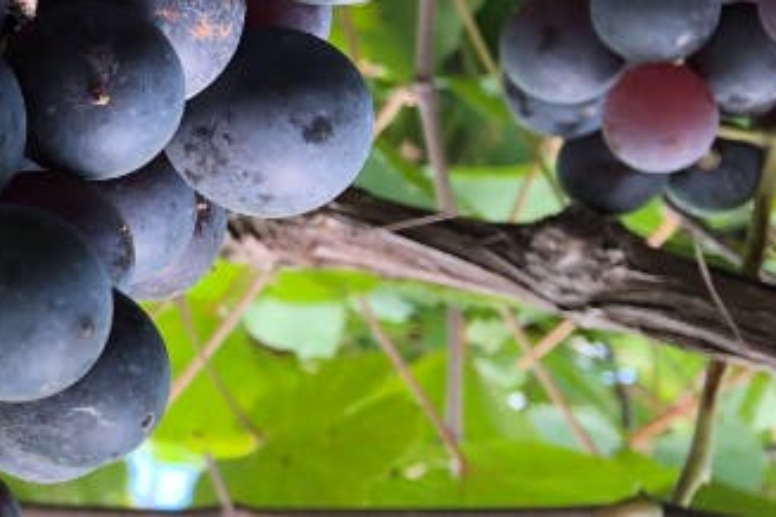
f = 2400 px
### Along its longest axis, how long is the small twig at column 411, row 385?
4.9 cm

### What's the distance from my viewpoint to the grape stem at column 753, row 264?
52.6 cm

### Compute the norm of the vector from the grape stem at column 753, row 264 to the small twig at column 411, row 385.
10.7 cm

